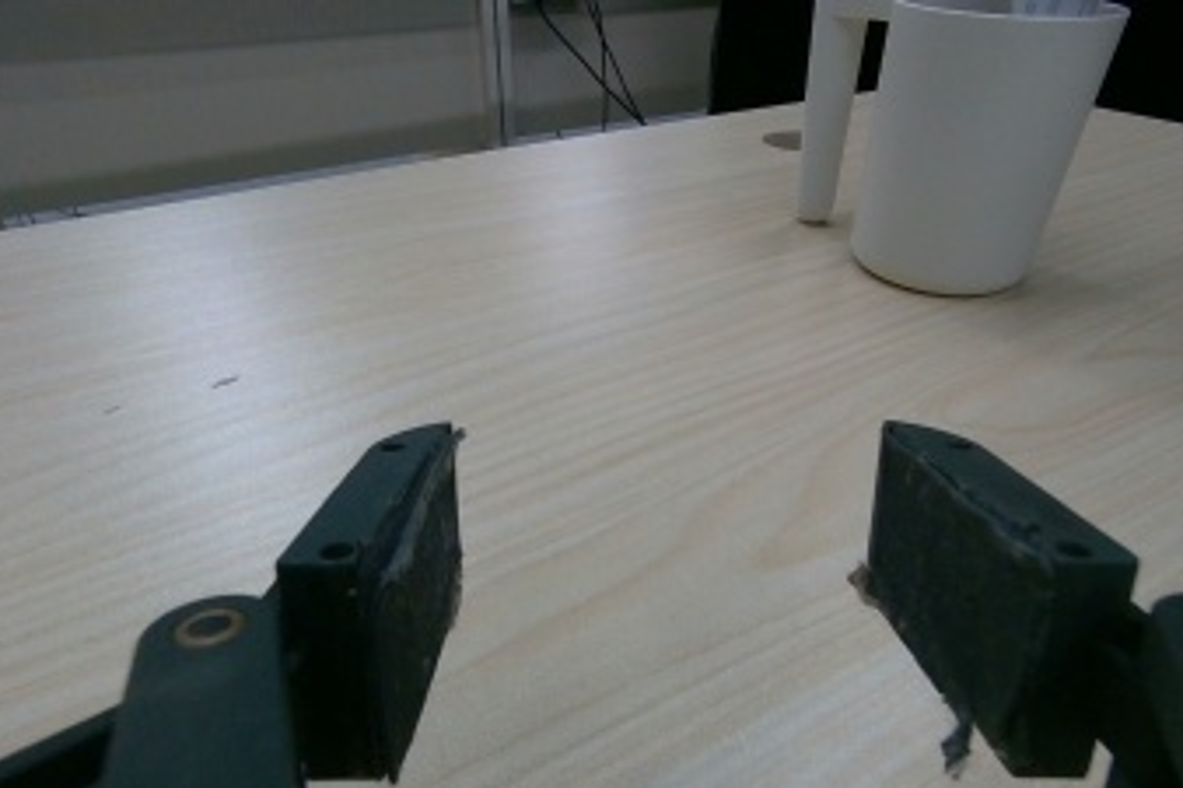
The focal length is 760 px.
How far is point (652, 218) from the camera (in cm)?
36.1
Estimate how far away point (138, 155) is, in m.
1.26
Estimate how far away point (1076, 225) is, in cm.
35.9
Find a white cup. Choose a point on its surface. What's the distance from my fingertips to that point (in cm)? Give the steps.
Where the fingertips would meet: at (670, 472), depth ~ 11.4 cm
White cup: at (988, 75), depth ~ 24.5 cm
Ahead = object depth - fingertip depth = 24.5 - 11.4 = 13.1 cm
Right of the fingertips ~ 11.4 cm
Down from the fingertips ~ -12.0 cm
Straight-line distance = sqrt(ahead**2 + right**2 + down**2) = sqrt(13.1**2 + 11.4**2 + (-12.0)**2) = 21.1 cm
